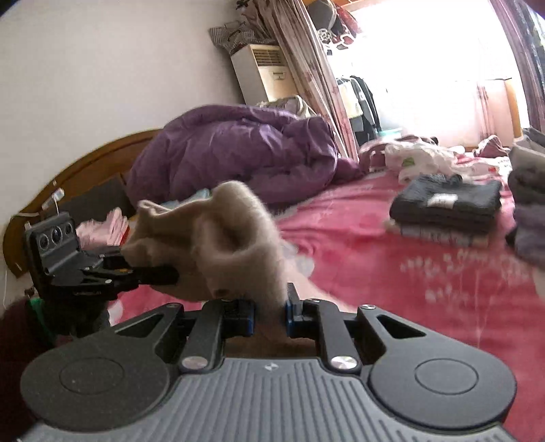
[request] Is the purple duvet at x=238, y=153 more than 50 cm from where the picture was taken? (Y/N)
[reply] Y
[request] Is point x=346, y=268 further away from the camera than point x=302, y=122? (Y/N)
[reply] N
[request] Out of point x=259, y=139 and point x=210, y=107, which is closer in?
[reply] point x=259, y=139
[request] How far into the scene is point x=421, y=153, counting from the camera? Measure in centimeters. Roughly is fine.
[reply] 66 cm
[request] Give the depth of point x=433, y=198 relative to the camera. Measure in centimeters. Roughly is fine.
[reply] 38 cm
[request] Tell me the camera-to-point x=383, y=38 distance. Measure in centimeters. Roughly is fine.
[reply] 234 cm
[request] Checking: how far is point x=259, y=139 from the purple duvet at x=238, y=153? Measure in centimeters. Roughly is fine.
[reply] 9 cm
